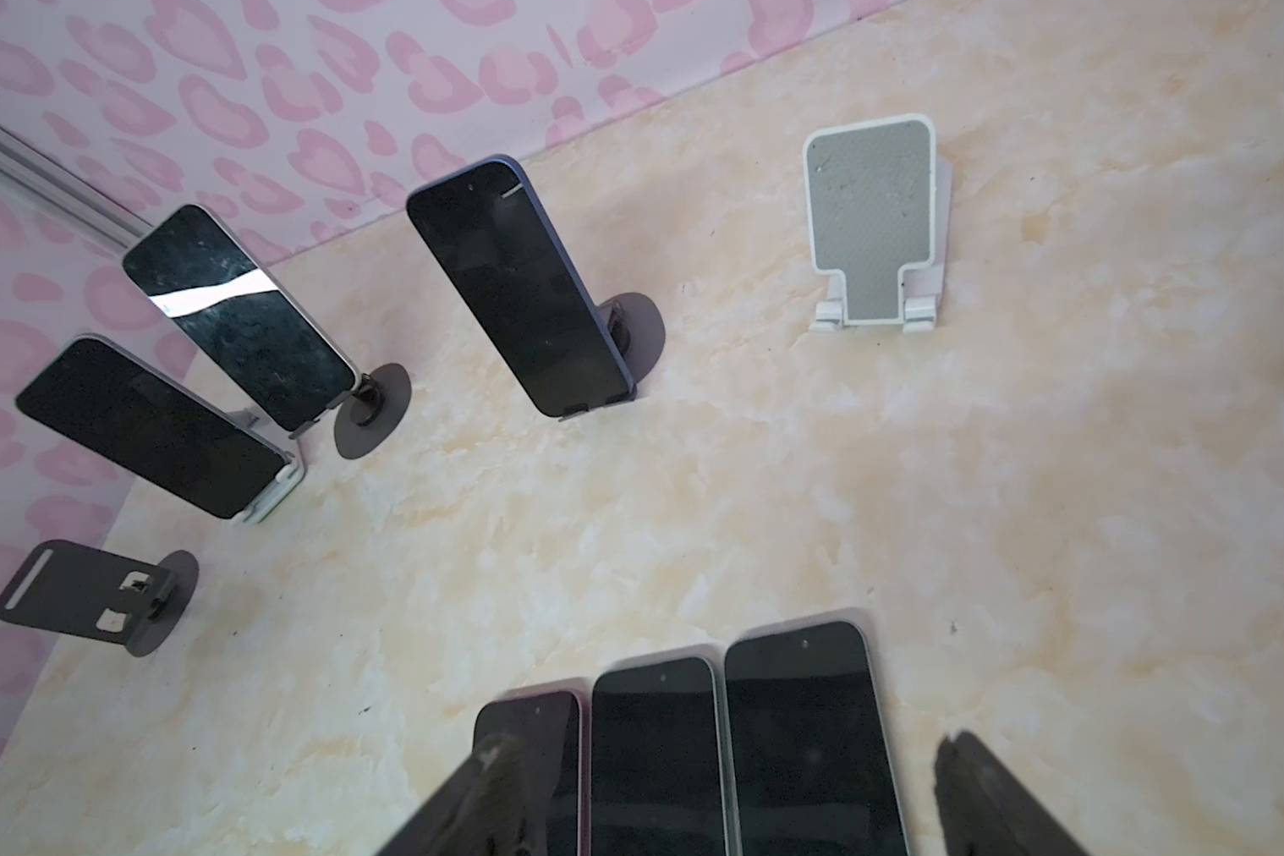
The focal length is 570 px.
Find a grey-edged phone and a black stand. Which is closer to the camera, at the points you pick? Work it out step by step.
Grey-edged phone: pixel (128, 414), depth ≈ 41.7 cm
Black stand: pixel (375, 407), depth ≈ 48.2 cm
Comparison: 41.7 < 48.2
Closer: grey-edged phone
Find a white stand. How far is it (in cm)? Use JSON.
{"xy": [923, 280], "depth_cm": 31.9}
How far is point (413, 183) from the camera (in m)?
0.636
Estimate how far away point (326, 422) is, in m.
0.511
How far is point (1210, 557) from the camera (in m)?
0.232
